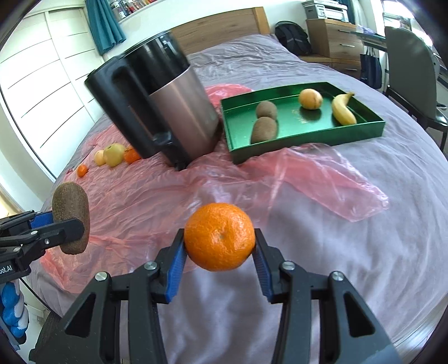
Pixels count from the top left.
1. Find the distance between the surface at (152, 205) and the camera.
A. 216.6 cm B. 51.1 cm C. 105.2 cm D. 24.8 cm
D
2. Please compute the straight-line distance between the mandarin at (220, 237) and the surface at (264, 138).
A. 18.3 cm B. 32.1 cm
A
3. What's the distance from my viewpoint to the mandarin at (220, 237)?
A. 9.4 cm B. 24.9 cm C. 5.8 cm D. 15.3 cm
A
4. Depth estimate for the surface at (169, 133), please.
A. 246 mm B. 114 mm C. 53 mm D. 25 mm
A
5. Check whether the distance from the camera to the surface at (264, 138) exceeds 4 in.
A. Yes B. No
A
